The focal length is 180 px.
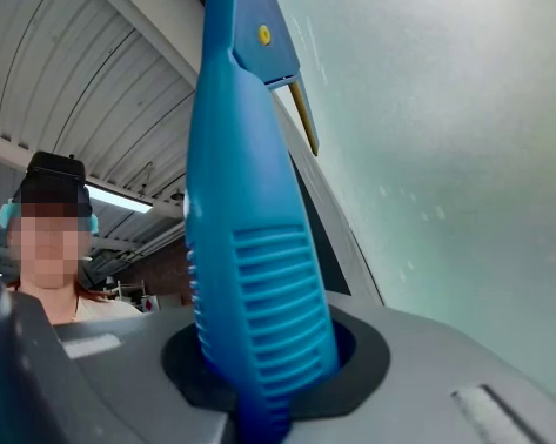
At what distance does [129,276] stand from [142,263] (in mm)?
668

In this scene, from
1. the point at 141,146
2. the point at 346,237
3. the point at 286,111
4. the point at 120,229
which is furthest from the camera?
the point at 120,229

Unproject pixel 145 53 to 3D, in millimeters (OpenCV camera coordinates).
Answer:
(-987, -1175, 761)

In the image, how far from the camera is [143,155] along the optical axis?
1.64 meters

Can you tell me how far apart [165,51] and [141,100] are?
57.8cm

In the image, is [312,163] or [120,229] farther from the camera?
[120,229]

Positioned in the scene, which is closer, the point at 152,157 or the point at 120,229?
the point at 152,157

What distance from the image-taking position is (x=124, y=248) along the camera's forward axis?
3155 millimetres

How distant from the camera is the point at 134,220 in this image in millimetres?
2708

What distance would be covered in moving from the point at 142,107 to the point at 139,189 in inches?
52.17

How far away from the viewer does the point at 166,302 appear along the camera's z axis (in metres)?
2.67

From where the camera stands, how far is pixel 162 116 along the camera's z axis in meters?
1.33

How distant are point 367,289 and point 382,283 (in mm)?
34

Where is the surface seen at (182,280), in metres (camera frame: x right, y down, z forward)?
(-1.749, 1.109, 3.069)

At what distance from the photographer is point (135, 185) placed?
2.00 metres

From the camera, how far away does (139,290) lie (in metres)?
3.32

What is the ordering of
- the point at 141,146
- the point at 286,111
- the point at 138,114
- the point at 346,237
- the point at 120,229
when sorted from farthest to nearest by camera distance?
1. the point at 120,229
2. the point at 141,146
3. the point at 138,114
4. the point at 286,111
5. the point at 346,237

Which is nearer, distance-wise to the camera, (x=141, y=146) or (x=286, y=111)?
(x=286, y=111)

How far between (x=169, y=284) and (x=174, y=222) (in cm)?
122.1

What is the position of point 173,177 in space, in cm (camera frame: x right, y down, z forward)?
(-142.8, -56.8, 217.9)

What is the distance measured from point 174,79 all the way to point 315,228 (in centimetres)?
163.1

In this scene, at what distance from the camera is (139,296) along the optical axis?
10.742ft

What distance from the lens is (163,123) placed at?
55.13 inches
